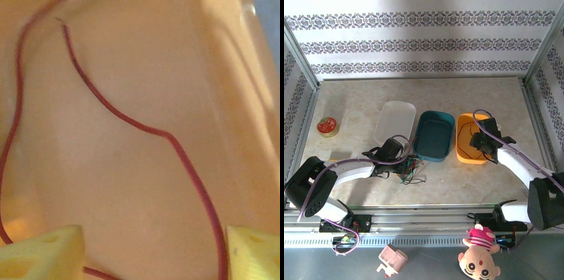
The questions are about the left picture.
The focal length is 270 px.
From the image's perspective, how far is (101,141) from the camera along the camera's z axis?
0.169 m

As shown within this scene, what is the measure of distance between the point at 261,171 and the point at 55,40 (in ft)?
0.497

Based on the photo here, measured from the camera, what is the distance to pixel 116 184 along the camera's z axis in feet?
0.538

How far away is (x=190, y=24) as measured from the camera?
16.1 cm

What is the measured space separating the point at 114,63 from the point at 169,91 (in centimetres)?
4.0

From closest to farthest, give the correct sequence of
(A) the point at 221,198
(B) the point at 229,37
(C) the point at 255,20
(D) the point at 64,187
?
(C) the point at 255,20, (B) the point at 229,37, (A) the point at 221,198, (D) the point at 64,187

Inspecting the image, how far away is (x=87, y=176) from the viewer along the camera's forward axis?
16.9 centimetres

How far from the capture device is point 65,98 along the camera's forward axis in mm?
177

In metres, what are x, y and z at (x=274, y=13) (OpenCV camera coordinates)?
(0.081, -0.076, 0.156)

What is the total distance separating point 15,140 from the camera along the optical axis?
0.180 meters

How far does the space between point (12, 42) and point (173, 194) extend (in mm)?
147

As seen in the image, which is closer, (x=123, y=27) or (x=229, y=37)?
(x=229, y=37)

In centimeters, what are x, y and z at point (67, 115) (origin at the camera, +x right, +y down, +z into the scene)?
(-4.7, -1.6, 17.5)

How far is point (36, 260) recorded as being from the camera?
69mm

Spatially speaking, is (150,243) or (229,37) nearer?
(229,37)

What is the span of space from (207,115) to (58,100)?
0.314 ft

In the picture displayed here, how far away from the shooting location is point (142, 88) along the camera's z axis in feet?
0.545

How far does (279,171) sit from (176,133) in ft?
0.219

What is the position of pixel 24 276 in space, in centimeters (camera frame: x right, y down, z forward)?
(-2.6, 3.1, 6.2)

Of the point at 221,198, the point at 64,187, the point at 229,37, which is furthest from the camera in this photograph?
the point at 64,187

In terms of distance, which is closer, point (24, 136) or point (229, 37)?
point (229, 37)

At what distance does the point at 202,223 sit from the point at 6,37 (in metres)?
0.173

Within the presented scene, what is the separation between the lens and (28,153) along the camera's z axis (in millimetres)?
177
